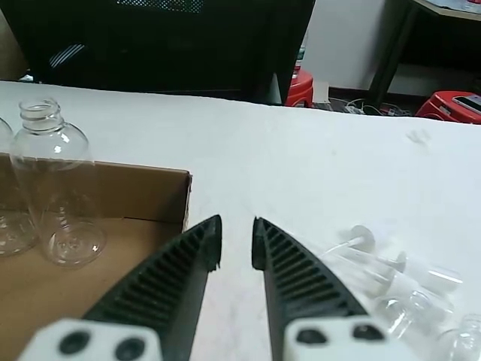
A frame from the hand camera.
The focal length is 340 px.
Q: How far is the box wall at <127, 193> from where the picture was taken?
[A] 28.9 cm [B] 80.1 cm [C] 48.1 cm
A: [A]
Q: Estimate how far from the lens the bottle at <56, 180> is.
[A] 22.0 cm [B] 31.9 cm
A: [A]
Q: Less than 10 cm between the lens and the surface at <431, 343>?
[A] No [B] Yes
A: [A]
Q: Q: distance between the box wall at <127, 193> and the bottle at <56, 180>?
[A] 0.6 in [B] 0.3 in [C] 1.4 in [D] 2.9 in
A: [D]
